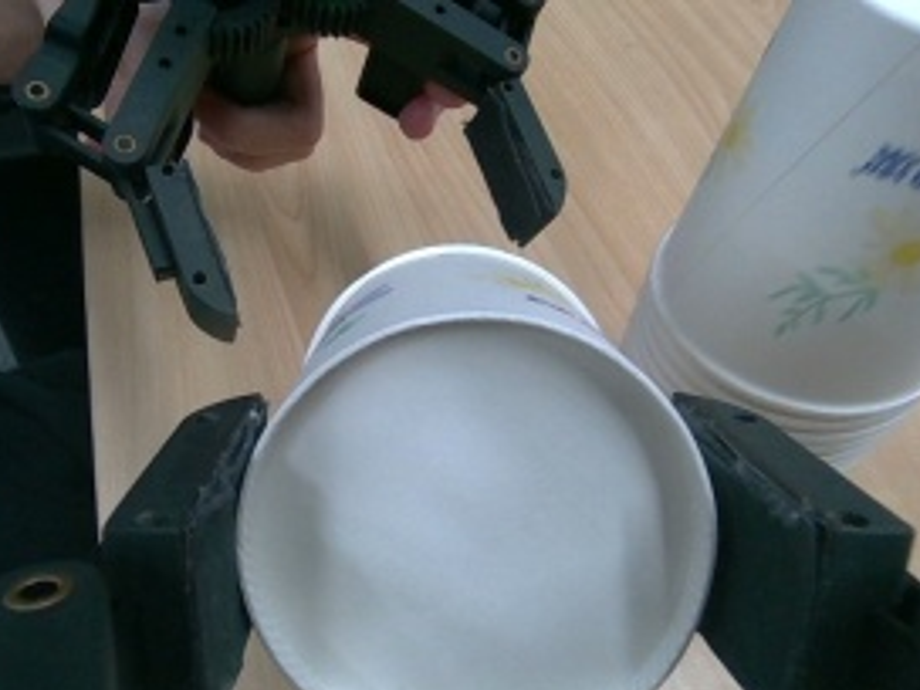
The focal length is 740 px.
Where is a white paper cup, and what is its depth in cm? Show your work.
Location: (478, 512)
Edge pixels: (291, 678), (633, 371)
Size in the image = √((633 - 291)² + (678 - 371)²) = 460 px
Actual size ≈ 5.0 cm
Distance = focal length · actual size / size in the image = 740 · 5.0 / 460 = 8.0 cm
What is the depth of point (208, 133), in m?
0.250
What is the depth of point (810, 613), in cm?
7.1
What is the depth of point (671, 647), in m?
0.082
